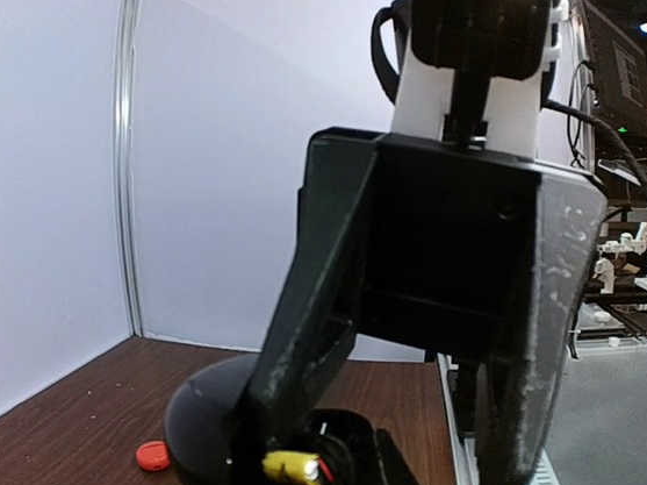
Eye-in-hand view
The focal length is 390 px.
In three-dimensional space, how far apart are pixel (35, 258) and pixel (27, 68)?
37.2 cm
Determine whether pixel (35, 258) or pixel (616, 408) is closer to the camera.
pixel (616, 408)
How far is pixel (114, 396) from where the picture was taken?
58.5 cm
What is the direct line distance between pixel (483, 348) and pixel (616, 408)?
59.9 cm
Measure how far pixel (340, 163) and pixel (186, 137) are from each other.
83.2 cm
